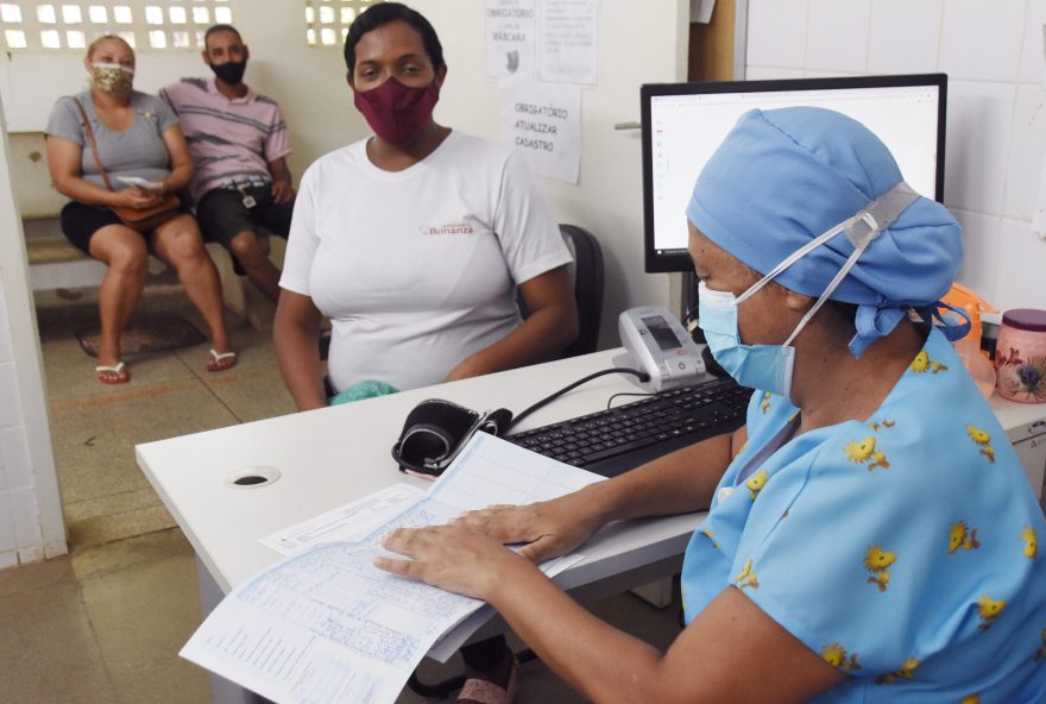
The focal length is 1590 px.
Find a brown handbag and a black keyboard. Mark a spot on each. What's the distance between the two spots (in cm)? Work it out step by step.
Brown handbag: at (132, 214), depth ≈ 464.5 cm
Black keyboard: at (641, 428), depth ≈ 207.2 cm
Gap in the image plane ≈ 138.5 cm
Depth gap = 464.5 - 207.2 = 257.3 cm
Total distance = √(gap in the image plane² + depth gap²) = √(138.5² + 257.3²) = 292.2 cm
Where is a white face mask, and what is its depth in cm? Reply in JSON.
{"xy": [783, 357], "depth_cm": 162.3}
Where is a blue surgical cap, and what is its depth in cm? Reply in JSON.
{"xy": [815, 198], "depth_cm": 154.4}
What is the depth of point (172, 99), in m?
5.049
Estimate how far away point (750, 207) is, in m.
1.571
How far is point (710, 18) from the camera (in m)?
2.808
